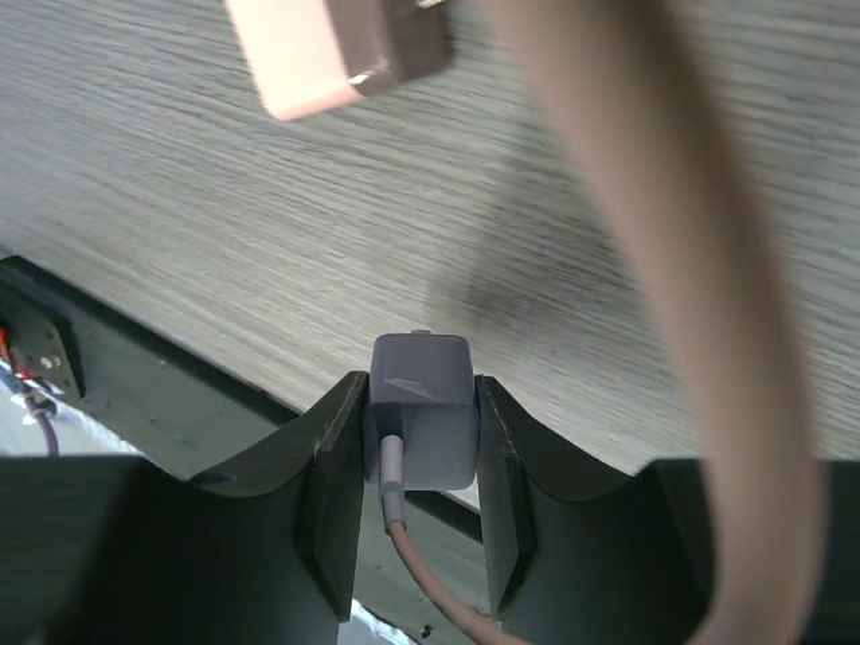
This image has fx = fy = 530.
what is distance of the dark grey plug seen at [422, 402] to the camera
(Unit: centimeters) Just the number.
12.5

